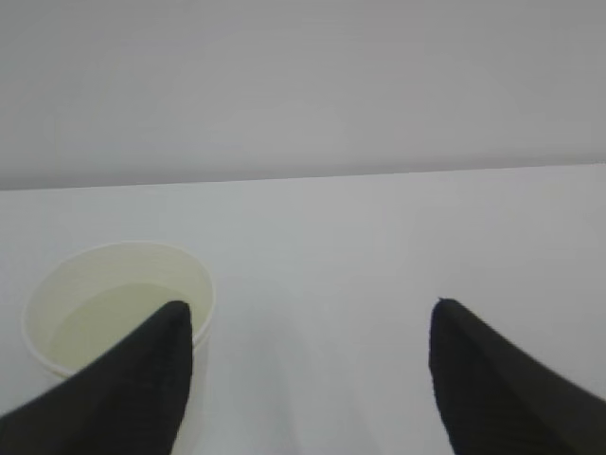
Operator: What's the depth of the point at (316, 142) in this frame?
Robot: approximately 444 mm
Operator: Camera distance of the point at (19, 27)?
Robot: approximately 329 mm
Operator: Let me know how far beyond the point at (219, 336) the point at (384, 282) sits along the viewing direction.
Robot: approximately 53 mm
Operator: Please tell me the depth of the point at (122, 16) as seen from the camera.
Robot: approximately 339 mm
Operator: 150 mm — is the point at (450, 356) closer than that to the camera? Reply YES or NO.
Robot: YES
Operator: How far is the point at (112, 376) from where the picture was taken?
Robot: approximately 80 mm
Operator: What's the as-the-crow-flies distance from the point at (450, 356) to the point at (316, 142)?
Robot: approximately 355 mm
